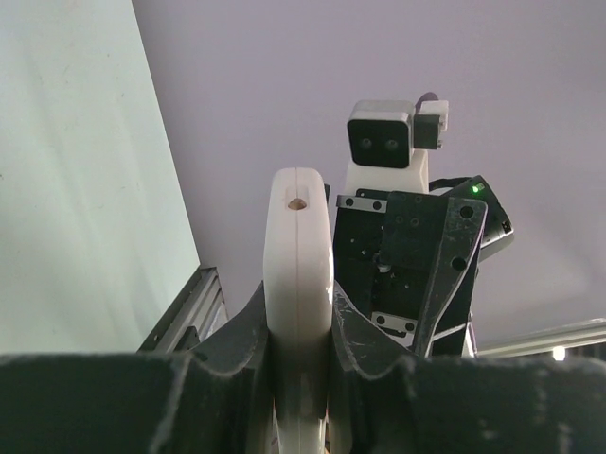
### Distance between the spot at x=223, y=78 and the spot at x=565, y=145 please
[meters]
I'd say 0.656 m.

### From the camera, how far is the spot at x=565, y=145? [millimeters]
Its depth is about 698 mm.

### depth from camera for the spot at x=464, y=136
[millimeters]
I'd estimate 694 mm.

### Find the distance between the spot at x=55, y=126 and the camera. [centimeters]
Its depth is about 33.1 cm.

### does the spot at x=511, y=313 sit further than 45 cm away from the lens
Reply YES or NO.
YES

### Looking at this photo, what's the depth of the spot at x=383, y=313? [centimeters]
Roughly 26.1 cm.

